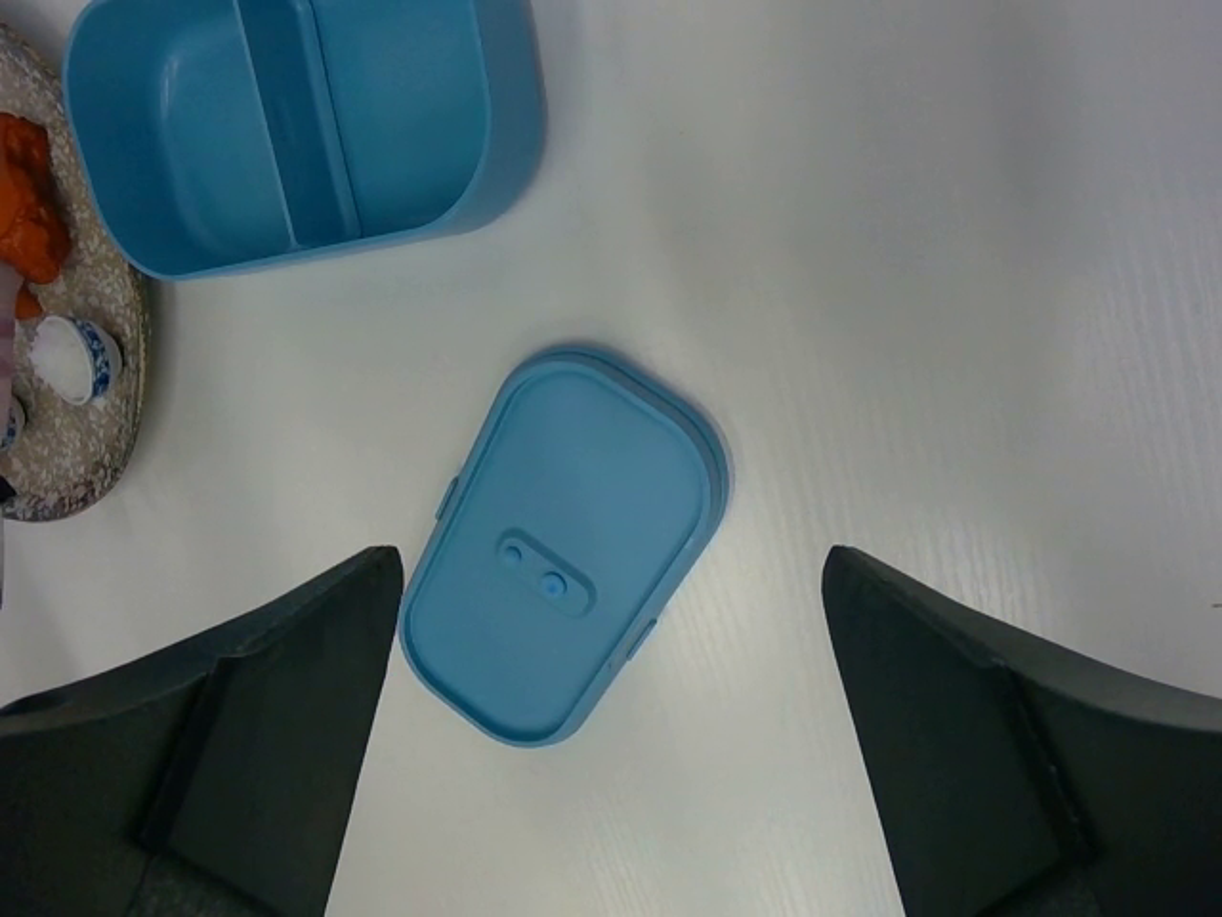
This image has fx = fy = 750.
1. Looking at this photo, what's the depth of the small cup seen at x=100, y=352 in cm? Roughly is fine.
Close to 35 cm.
2. Estimate the lid's real width, not how big it looks in the image. In cm, please. Roughly is fine.
10 cm wide.
3. Any idea how far the lid seen at x=583, y=505 is from the small cup seen at x=100, y=352 in cm? Roughly is fine.
I'd say 24 cm.
